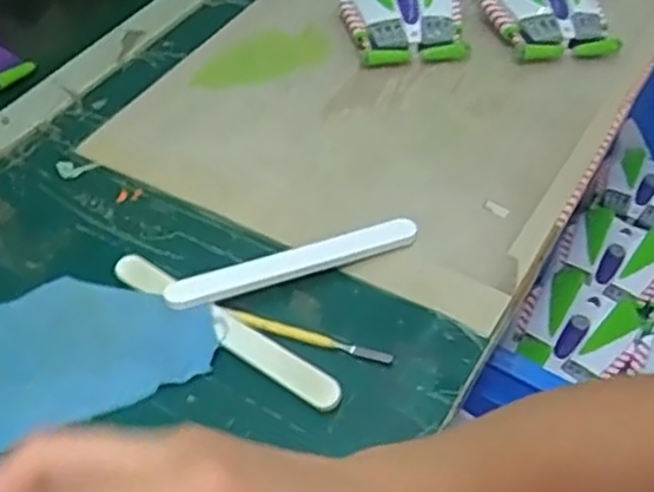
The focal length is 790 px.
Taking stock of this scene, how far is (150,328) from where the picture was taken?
1.594 ft

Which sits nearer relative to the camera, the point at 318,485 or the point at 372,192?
the point at 318,485

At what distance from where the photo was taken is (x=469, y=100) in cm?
63.8

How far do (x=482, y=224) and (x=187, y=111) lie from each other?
0.793 feet

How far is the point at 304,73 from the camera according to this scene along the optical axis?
0.671m

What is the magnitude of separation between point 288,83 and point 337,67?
0.048m

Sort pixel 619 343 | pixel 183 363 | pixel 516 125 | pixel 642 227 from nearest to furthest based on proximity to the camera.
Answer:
pixel 183 363
pixel 516 125
pixel 619 343
pixel 642 227

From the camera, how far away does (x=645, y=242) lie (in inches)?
31.37

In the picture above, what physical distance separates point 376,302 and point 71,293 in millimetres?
198

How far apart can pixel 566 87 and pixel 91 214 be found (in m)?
0.385

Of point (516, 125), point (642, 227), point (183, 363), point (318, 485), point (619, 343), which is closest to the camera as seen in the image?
point (318, 485)

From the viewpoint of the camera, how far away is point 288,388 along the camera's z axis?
46.4cm

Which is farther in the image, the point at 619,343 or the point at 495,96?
the point at 619,343

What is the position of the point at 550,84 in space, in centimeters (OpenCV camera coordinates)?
(18.0, -13.0, 64.1)

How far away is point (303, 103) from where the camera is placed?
2.089 ft

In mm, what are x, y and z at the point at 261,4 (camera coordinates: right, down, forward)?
(-61, -223, 735)

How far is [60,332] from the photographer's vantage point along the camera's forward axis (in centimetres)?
48.7

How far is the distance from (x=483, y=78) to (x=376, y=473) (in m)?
0.464

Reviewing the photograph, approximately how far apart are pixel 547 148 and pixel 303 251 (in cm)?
21.0

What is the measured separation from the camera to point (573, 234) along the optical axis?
812 millimetres

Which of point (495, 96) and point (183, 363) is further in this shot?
point (495, 96)

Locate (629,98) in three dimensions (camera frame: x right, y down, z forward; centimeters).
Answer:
(24.4, -11.8, 64.1)

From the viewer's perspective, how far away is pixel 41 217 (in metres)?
0.566
